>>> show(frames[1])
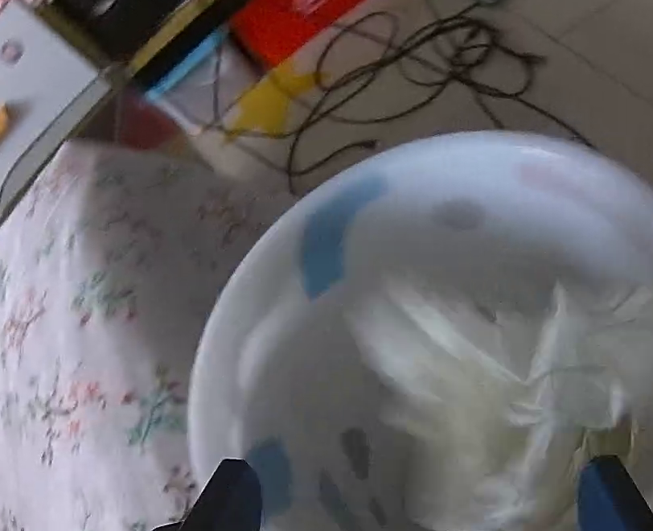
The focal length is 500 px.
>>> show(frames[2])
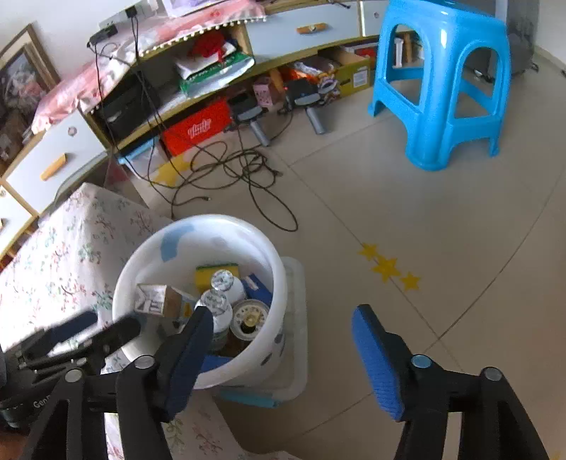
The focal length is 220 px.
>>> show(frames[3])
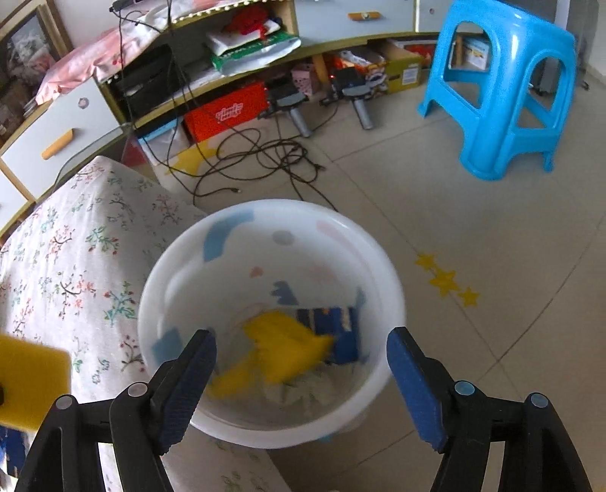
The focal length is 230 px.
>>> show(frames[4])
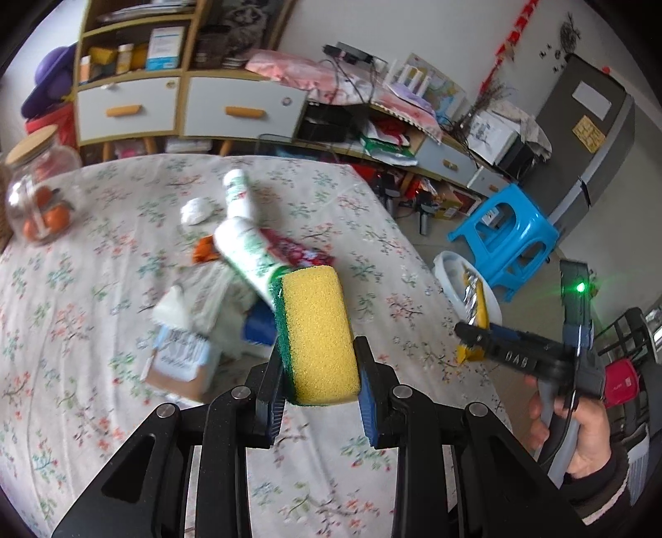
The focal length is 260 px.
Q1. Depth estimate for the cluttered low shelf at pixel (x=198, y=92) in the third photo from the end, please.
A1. 59 centimetres

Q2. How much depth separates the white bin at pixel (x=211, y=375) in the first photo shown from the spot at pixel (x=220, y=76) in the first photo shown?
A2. 56 centimetres

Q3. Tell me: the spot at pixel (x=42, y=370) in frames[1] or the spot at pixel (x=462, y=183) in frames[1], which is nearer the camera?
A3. the spot at pixel (x=462, y=183) in frames[1]

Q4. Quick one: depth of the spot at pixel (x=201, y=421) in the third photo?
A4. 12 centimetres

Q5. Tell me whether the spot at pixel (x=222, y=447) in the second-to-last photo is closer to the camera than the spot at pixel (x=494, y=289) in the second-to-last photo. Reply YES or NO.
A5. YES

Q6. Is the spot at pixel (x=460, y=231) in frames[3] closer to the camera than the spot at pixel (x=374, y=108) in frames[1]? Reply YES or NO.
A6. YES

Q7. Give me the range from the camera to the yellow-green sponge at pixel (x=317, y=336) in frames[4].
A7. 10 centimetres

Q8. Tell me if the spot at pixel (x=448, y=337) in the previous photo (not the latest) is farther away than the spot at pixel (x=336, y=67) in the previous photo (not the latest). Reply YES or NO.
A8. NO

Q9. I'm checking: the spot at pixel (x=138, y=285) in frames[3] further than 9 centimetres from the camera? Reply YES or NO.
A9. YES

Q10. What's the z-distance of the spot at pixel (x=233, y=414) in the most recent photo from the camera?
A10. 6 centimetres

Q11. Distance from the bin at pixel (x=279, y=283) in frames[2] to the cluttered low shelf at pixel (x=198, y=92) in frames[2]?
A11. 67 centimetres

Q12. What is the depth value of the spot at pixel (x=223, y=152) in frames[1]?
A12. 77 centimetres

